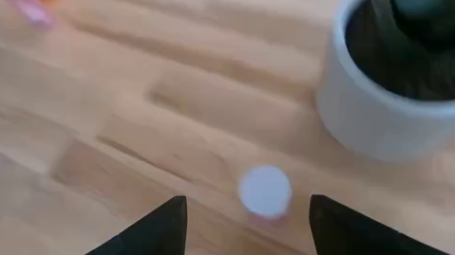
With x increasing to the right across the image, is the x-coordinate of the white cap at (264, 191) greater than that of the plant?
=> no
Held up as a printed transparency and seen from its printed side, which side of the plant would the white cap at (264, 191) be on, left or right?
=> left
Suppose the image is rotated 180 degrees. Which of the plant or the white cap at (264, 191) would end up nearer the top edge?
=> the white cap
